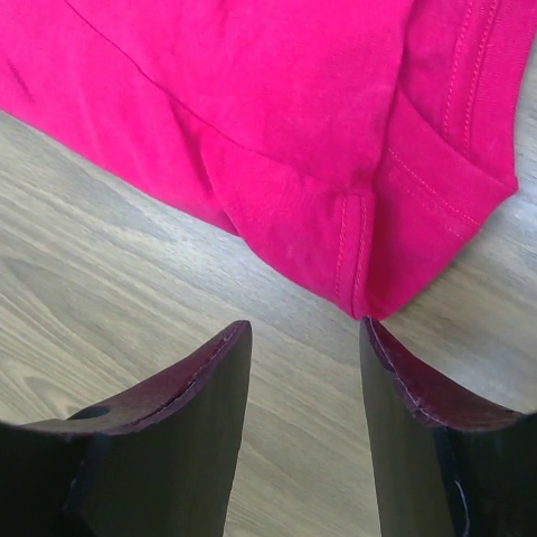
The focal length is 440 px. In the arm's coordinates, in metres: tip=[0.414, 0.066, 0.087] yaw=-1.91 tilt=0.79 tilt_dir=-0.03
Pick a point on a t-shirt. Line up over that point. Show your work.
T-shirt: at (338, 133)
Where the gripper would land: (331, 309)
Error right in the image ≈ 0.000 m
Error up in the image ≈ 0.071 m
Image right, in the arm's axes = (cos(yaw), sin(yaw)) = (cos(-1.91), sin(-1.91)) = (-0.333, -0.943)
Image up, in the arm's axes = (-sin(yaw), cos(yaw)) = (0.943, -0.333)
Move = error right × image right + error up × image up = 0.000 × (-0.333, -0.943) + 0.071 × (0.943, -0.333) = (0.067, -0.024) m
Target = tip + move = (0.414, 0.066) + (0.067, -0.024) = (0.481, 0.042) m
Distance to move = √(0.067² + (-0.024)²) = 0.071 m
Already lined up (within 0.02 m)? 0.071 ≥ 0.02, so no
